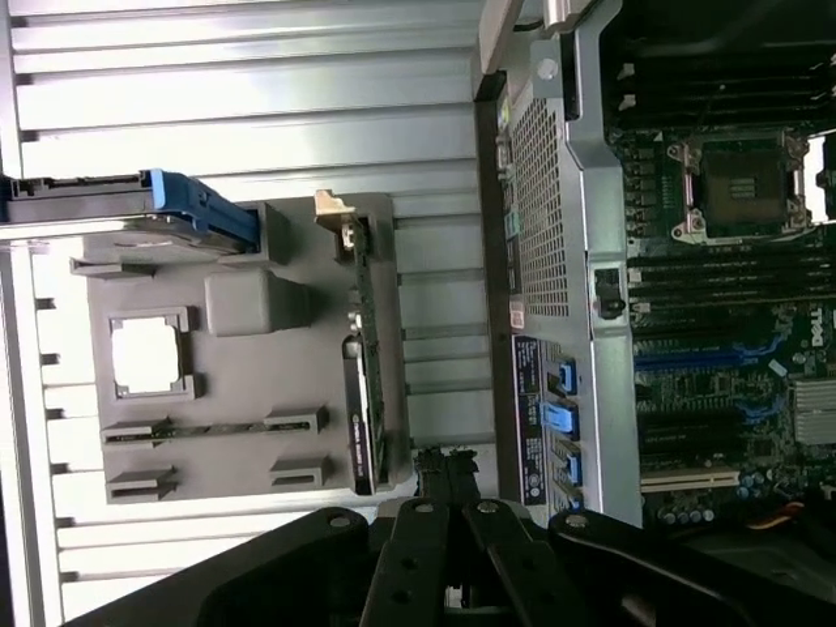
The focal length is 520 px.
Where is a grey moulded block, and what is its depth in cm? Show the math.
Pixel: (251, 301)
Endpoints: (255, 269), (260, 334)
Size in the image = √((260 - 255)² + (334 - 269)²) = 65 px
Physical size ≈ 2.8 cm
Distance = focal length · physical size / size in the image = 520 · 2.8 / 65 = 22.4 cm
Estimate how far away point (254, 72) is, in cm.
36.3
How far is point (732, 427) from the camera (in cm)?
35.6
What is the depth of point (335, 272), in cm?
36.3
